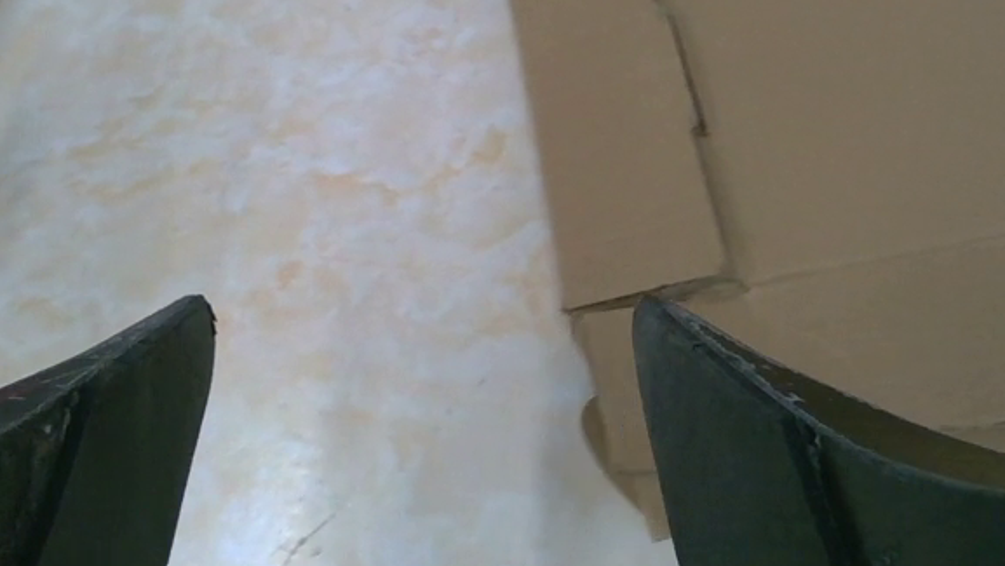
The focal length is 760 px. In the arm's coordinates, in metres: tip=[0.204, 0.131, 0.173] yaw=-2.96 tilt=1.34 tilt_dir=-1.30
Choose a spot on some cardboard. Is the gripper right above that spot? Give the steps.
Cardboard: pixel (634, 227)
Going straight down, the gripper lands at: (575, 439)
Offset right in the picture ≈ 0.034 m
Offset up in the picture ≈ 0.068 m
Picture right, in the arm's axes = (cos(yaw), sin(yaw)) = (cos(-2.96), sin(-2.96)) = (-0.984, -0.181)
Picture up, in the arm's axes = (-sin(yaw), cos(yaw)) = (0.181, -0.984)
Move = offset right × picture right + offset up × picture up = 0.034 × (-0.984, -0.181) + 0.068 × (0.181, -0.984) = (-0.021, -0.073) m
New position = tip + move = (0.204, 0.131) + (-0.021, -0.073) = (0.183, 0.058) m
Length of the move = √((-0.021)² + (-0.073)²) = 0.076 m
Lined up (within 0.02 m)? 0.076 ≥ 0.02, so no
